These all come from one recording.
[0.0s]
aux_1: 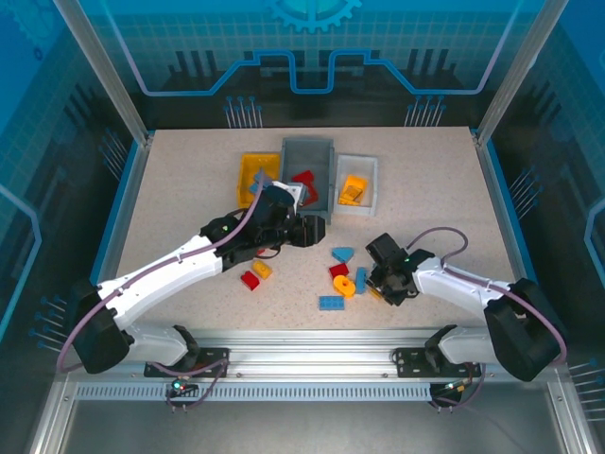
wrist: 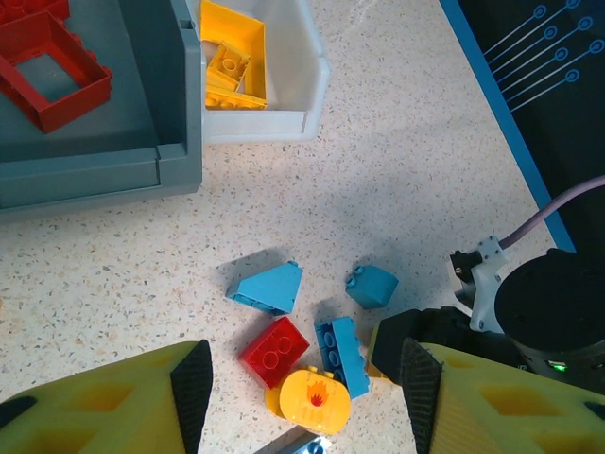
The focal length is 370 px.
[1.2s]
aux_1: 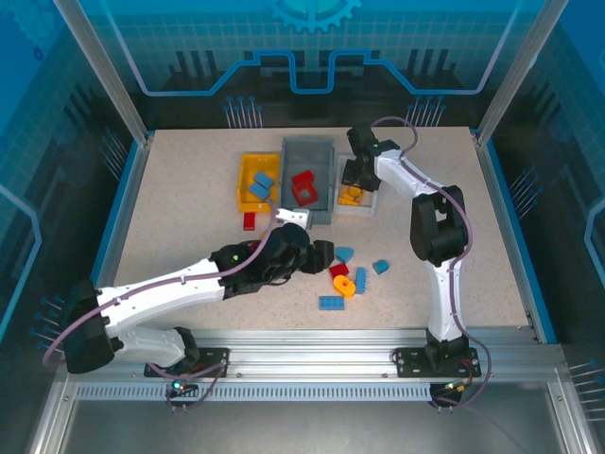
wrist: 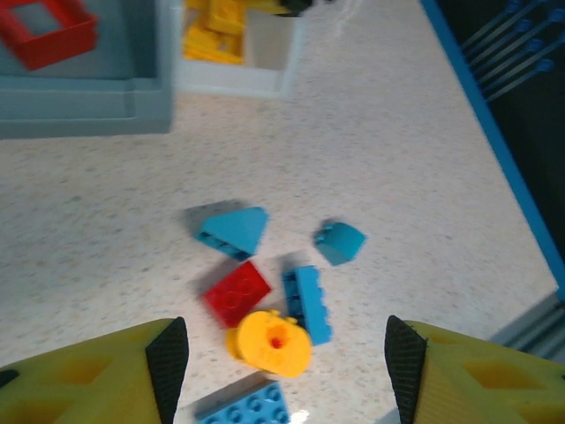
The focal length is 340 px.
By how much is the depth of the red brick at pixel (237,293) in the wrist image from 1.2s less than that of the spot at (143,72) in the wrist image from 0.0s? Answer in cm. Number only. 4.3
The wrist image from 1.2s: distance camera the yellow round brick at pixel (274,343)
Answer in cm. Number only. 25.7
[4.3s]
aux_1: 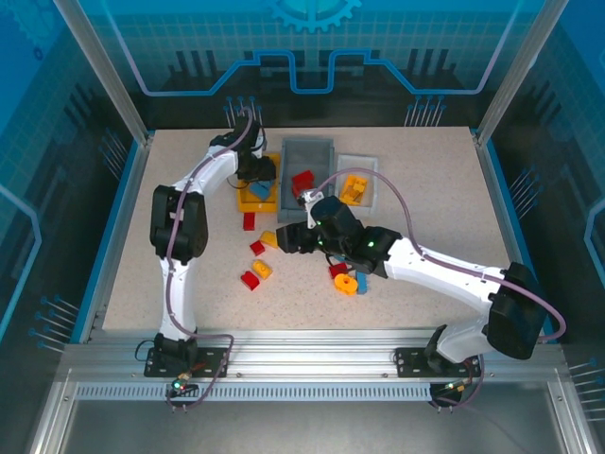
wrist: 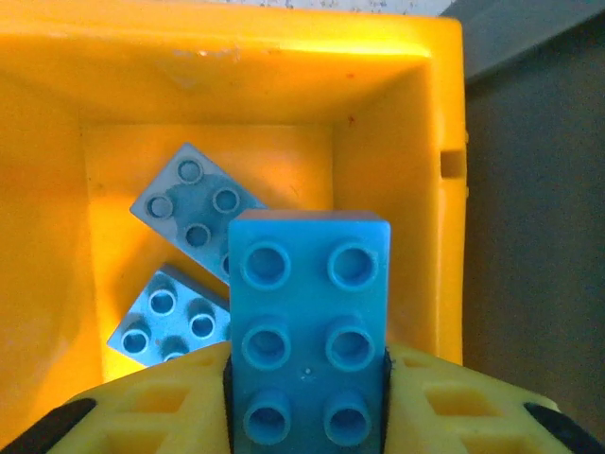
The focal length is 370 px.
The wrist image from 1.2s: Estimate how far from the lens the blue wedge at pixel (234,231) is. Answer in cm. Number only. 27.2
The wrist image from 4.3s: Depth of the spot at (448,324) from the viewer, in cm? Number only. 9.3
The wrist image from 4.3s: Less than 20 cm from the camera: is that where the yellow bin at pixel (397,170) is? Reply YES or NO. YES
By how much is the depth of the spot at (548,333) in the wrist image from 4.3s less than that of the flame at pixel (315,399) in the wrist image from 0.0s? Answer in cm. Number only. 19.9
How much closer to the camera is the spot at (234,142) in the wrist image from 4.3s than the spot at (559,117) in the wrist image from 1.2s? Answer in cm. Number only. 36.9
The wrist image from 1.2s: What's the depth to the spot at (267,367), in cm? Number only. 25.0
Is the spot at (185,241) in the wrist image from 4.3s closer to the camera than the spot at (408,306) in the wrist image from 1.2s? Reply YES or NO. YES
